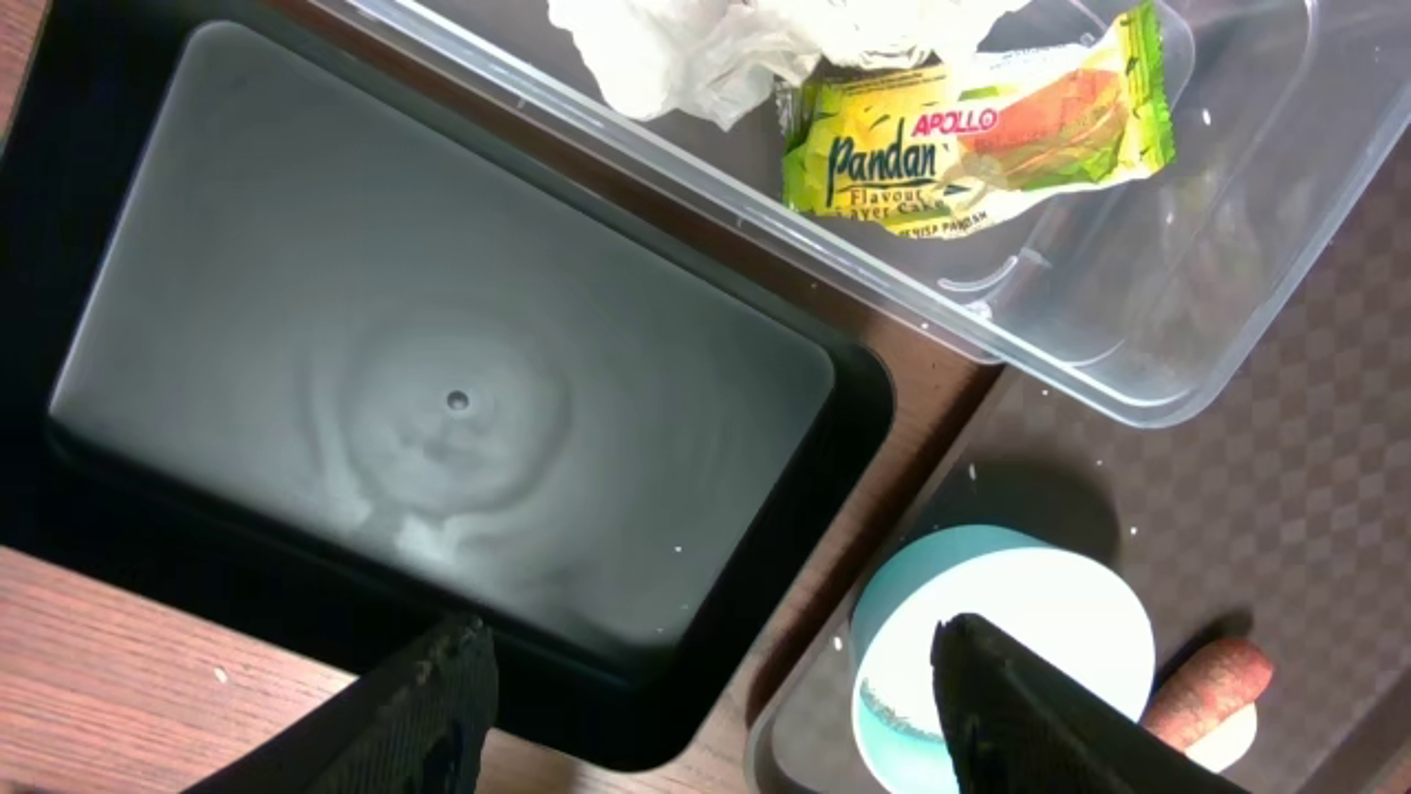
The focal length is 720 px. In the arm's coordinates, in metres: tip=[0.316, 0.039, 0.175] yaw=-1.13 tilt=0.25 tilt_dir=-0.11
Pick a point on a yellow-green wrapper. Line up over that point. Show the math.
Yellow-green wrapper: pixel (968, 135)
Where the gripper would land: (646, 369)
Error right in the image ≈ 0.112 m
Error up in the image ≈ 0.085 m
Image right, in the arm's axes = (cos(yaw), sin(yaw)) = (cos(-1.13), sin(-1.13)) = (0.427, -0.904)
Image up, in the arm's axes = (-sin(yaw), cos(yaw)) = (0.904, 0.427)
Move = error right * image right + error up * image up = 0.112 * (0.427, -0.904) + 0.085 * (0.904, 0.427) = (0.125, -0.065) m
Target = tip + move = (0.316, 0.039) + (0.125, -0.065) = (0.441, -0.026) m
Length of the move = sqrt(0.125^2 + (-0.065)^2) = 0.141 m
Already lined up (within 0.02 m)? 0.141 >= 0.02, so no
